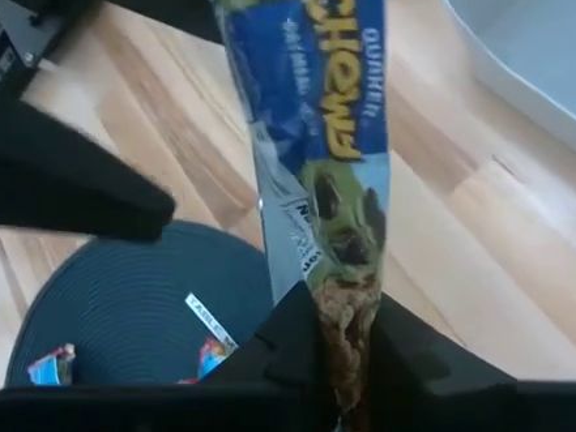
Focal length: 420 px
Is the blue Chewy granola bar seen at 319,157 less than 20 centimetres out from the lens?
Yes.
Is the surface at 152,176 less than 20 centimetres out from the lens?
No.
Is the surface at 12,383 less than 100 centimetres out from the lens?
Yes.
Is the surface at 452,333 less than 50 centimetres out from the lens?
Yes.
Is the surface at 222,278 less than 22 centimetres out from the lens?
No.
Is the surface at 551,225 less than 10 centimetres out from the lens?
No.
